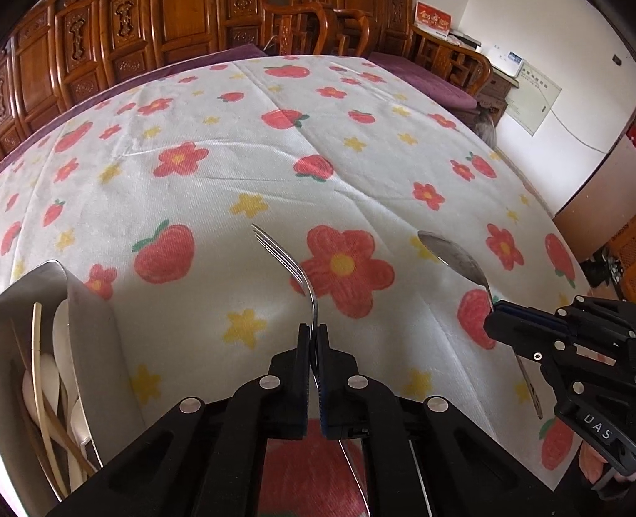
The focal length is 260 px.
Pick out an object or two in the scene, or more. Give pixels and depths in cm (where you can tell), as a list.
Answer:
- fork (286,262): 16.6 cm
- steel holder (92,338)

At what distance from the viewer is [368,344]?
146mm

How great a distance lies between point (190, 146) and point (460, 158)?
324mm

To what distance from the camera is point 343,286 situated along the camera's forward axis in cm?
16.3

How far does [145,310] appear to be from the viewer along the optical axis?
0.439 ft

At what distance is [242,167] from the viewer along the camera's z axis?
208 millimetres

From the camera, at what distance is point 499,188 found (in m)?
0.27

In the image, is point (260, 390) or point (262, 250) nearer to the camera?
point (260, 390)

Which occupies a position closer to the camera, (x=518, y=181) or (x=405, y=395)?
(x=405, y=395)

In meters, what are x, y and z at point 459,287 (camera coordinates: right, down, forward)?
(0.111, 0.021, 0.177)

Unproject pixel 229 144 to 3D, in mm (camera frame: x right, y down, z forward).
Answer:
(-87, -113, 224)

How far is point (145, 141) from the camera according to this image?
8.65 inches

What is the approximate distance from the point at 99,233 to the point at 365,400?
22.5cm

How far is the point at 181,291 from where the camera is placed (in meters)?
0.14

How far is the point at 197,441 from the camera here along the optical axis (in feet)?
0.17

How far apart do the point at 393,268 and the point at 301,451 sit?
0.436ft

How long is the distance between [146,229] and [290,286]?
0.12 metres

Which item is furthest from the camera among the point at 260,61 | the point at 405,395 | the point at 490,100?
the point at 490,100
